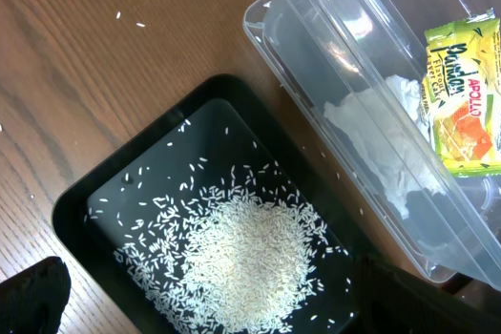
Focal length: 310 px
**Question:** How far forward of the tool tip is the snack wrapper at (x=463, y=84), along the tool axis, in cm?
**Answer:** 18.7 centimeters more.

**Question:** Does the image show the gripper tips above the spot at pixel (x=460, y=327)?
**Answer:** Yes.

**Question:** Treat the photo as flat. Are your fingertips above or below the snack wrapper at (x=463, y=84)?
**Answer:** The fingertips appear below the snack wrapper at (x=463, y=84) in the photo.

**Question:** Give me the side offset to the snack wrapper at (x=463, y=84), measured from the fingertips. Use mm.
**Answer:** It's 212 millimeters to the right.

